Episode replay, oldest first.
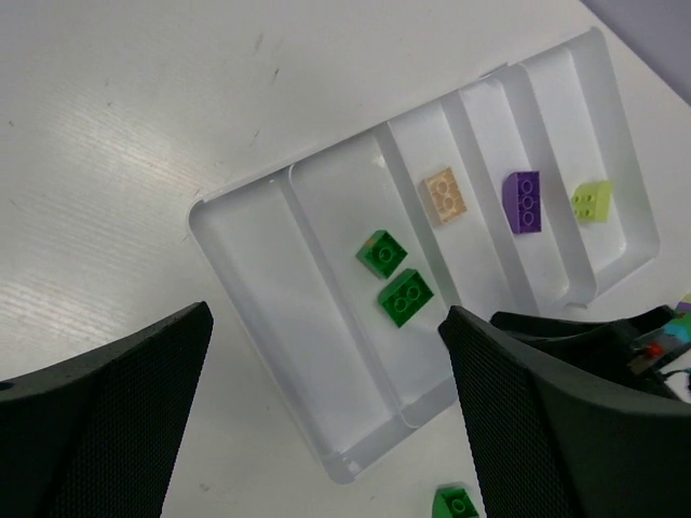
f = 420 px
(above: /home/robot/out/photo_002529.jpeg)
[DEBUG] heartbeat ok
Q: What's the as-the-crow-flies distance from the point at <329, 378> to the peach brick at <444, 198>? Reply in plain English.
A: The distance separating the point at <329, 378> and the peach brick at <444, 198> is roughly 199 mm.
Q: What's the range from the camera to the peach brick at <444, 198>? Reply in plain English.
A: Measured from the camera, the peach brick at <444, 198> is 397 mm away.
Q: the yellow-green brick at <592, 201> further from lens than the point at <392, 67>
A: yes
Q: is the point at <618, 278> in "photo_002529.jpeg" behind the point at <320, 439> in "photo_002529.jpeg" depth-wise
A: yes
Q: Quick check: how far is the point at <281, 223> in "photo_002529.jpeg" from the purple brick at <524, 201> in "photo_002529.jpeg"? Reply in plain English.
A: From the point at <281, 223> in "photo_002529.jpeg" to the purple brick at <524, 201> in "photo_002529.jpeg" it is 256 mm.
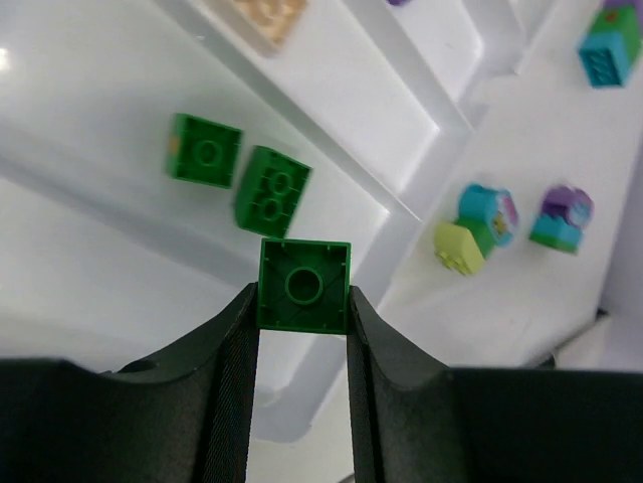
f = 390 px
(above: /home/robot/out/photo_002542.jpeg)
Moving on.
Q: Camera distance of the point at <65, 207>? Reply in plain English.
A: The distance between the camera and the point at <65, 207> comes out to 190 mm.
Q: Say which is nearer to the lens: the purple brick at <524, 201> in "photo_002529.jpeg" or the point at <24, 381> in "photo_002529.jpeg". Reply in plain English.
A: Between the purple brick at <524, 201> in "photo_002529.jpeg" and the point at <24, 381> in "photo_002529.jpeg", the one that comes first in depth is the point at <24, 381> in "photo_002529.jpeg".
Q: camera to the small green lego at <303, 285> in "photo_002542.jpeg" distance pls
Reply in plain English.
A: The small green lego at <303, 285> in "photo_002542.jpeg" appears at a camera distance of 139 mm.
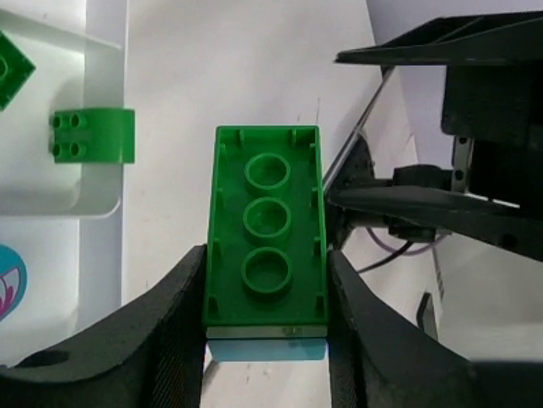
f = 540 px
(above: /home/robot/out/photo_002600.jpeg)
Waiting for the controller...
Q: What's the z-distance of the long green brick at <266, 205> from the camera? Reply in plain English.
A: The long green brick at <266, 205> sits 149 mm from the camera.
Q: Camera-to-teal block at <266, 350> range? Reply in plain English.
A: The teal block at <266, 350> is at a depth of 140 mm.
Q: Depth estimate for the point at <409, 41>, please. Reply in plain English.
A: The depth of the point at <409, 41> is 244 mm.
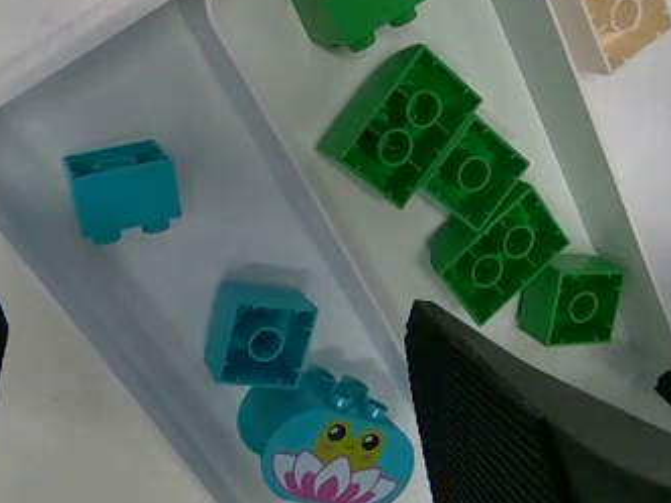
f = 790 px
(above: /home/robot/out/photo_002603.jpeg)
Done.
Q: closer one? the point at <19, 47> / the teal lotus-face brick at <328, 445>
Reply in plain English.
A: In this photo, of the point at <19, 47> and the teal lotus-face brick at <328, 445>, the one closer to the camera is the point at <19, 47>.
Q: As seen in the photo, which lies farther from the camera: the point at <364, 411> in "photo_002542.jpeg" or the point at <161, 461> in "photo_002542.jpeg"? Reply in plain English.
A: Checking the point at <364, 411> in "photo_002542.jpeg" against the point at <161, 461> in "photo_002542.jpeg", the farther from the camera turns out to be the point at <364, 411> in "photo_002542.jpeg".
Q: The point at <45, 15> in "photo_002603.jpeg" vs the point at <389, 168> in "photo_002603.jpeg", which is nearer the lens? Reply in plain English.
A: Comparing the point at <45, 15> in "photo_002603.jpeg" with the point at <389, 168> in "photo_002603.jpeg", the nearer to the camera is the point at <45, 15> in "photo_002603.jpeg".
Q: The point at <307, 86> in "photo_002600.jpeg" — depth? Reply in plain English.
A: Along the camera's viewing axis, the point at <307, 86> in "photo_002600.jpeg" is 610 mm out.
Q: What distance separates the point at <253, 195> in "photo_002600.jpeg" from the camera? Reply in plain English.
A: From where the picture was taken, the point at <253, 195> in "photo_002600.jpeg" is about 153 mm away.
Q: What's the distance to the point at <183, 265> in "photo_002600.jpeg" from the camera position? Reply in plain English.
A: The depth of the point at <183, 265> in "photo_002600.jpeg" is 132 mm.
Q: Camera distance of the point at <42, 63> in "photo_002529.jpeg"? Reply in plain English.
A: The distance between the camera and the point at <42, 63> in "photo_002529.jpeg" comes out to 301 mm.
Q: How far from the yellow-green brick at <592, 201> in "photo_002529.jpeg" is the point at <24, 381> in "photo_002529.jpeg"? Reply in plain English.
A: The Euclidean distance from the point at <24, 381> in "photo_002529.jpeg" to the yellow-green brick at <592, 201> in "photo_002529.jpeg" measures 514 mm.
